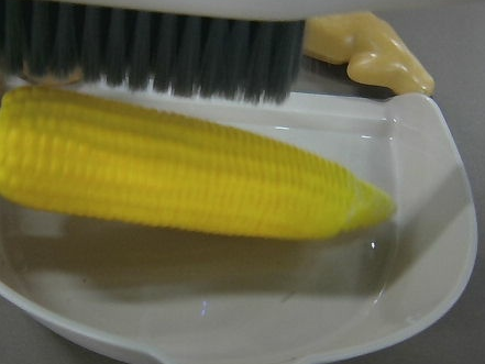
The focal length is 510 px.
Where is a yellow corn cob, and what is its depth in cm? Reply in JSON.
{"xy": [68, 152], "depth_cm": 17.6}
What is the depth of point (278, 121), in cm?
27.7
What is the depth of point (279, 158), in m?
0.207
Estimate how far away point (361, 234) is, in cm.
25.1
